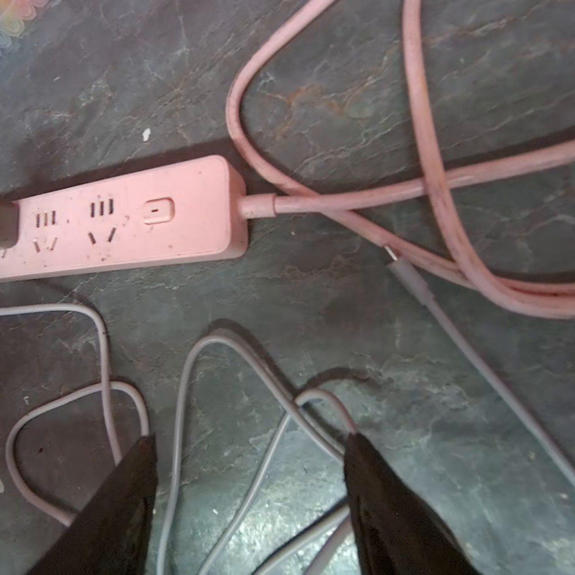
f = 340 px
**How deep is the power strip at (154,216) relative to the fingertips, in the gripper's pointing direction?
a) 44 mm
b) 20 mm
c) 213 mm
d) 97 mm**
d) 97 mm

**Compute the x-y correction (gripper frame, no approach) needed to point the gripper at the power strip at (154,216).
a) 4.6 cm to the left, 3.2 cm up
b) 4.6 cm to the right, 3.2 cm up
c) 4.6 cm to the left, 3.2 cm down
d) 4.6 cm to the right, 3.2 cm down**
a) 4.6 cm to the left, 3.2 cm up

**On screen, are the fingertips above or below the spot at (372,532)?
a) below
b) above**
b) above

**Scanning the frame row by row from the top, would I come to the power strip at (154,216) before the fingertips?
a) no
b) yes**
b) yes

